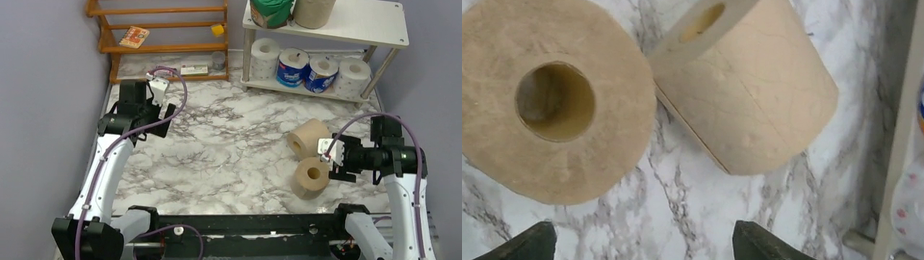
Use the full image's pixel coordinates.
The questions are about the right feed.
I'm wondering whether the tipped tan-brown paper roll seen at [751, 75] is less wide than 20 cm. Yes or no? yes
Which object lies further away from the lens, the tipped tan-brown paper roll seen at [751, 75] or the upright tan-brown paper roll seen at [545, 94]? I'd go with the upright tan-brown paper roll.
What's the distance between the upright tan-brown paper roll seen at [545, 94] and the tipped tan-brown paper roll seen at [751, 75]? My estimate is 15.5 cm.
